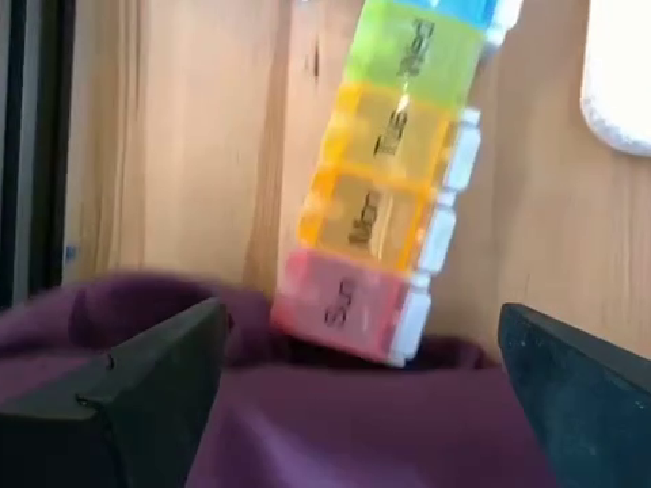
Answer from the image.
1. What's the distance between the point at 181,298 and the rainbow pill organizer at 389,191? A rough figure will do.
approximately 8 centimetres
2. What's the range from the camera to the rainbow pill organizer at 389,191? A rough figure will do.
approximately 16 centimetres
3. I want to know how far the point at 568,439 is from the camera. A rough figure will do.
approximately 8 centimetres
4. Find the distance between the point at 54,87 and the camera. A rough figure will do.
approximately 19 centimetres
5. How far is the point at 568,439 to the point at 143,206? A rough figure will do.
approximately 18 centimetres
